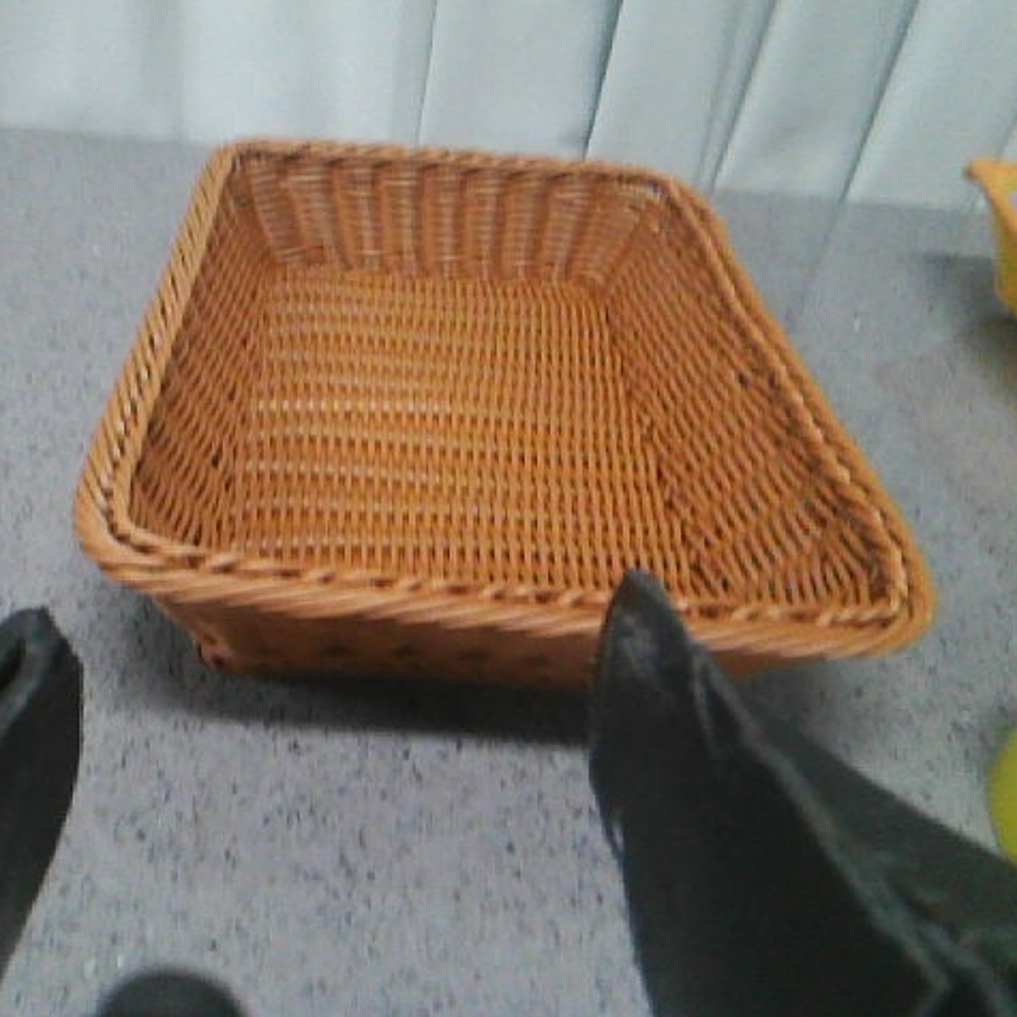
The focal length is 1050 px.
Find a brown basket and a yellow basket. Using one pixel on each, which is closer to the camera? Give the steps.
Brown basket: at (435, 390), depth ~ 45.8 cm
Yellow basket: at (1003, 176), depth ~ 57.7 cm
Comparison: 45.8 < 57.7
Closer: brown basket
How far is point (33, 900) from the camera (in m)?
0.101
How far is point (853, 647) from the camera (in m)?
0.274
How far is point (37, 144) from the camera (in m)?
0.682
